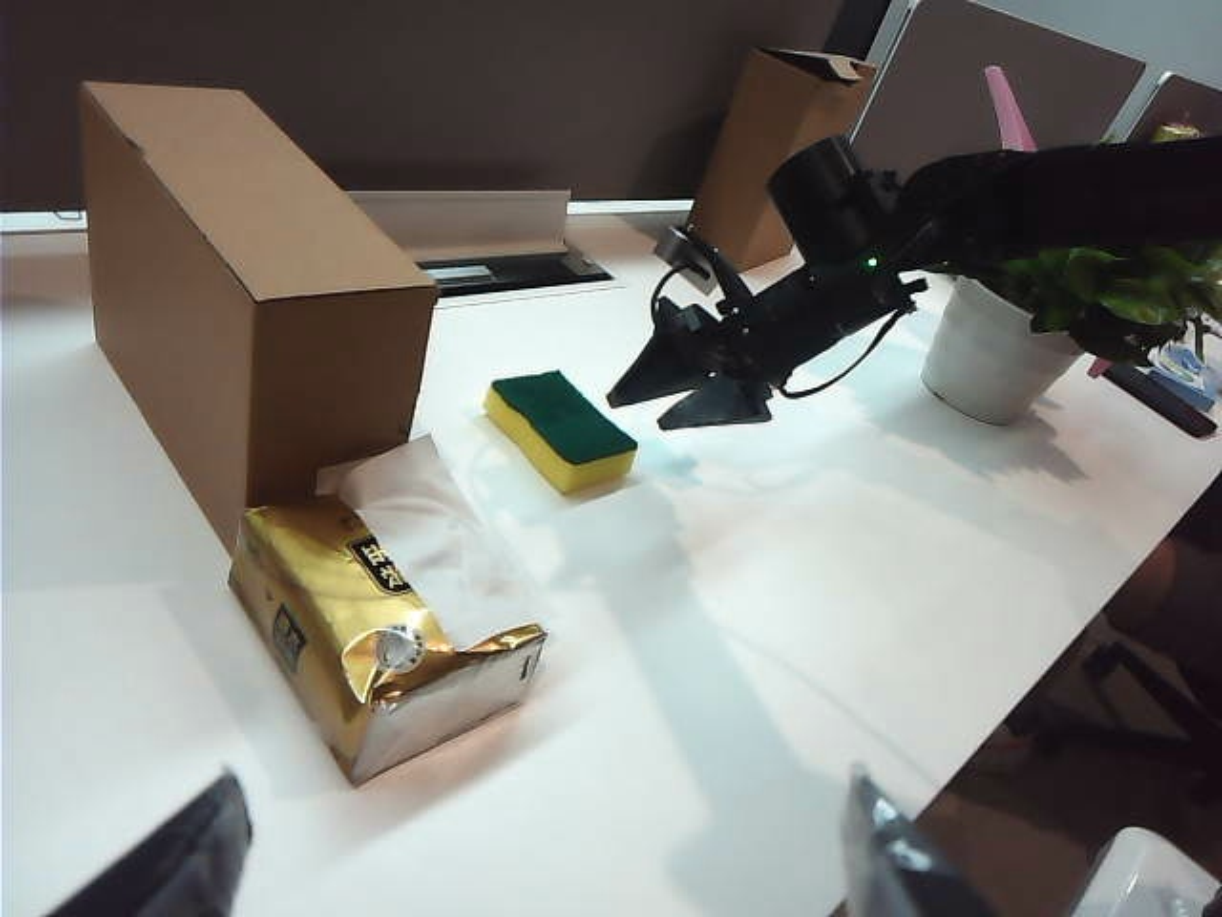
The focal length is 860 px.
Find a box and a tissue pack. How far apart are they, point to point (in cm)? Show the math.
Box: pixel (260, 316), depth: about 37.7 cm
Tissue pack: pixel (363, 648), depth: about 39.0 cm
Difference in the image plane: about 15.2 cm
Depth difference = 39.0 - 37.7 = 1.3 cm
Straight-line distance = sqrt(difference in the image plane^2 + depth difference^2) = sqrt(15.2^2 + 1.3^2) = 15.3 cm
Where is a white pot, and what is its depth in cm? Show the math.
Position in the image: (990, 367)
Opposite edges: (940, 329), (1043, 391)
Apparent size = sqrt((1043 - 940)^2 + (391 - 329)^2) = 120 px
True size: about 12.4 cm
Distance from the camera = focal length * true size / apparent size = 860 * 12.4 / 120 = 88.9 cm
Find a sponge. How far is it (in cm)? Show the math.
Position in the image: (579, 449)
Opposite edges: (508, 378), (608, 478)
Apparent size = sqrt((608 - 508)^2 + (478 - 378)^2) = 141 px
True size: about 11.0 cm
Distance from the camera = focal length * true size / apparent size = 860 * 11.0 / 141 = 67.1 cm
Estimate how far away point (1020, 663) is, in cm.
63.3
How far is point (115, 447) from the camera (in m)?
0.514
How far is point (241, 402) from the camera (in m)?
0.410
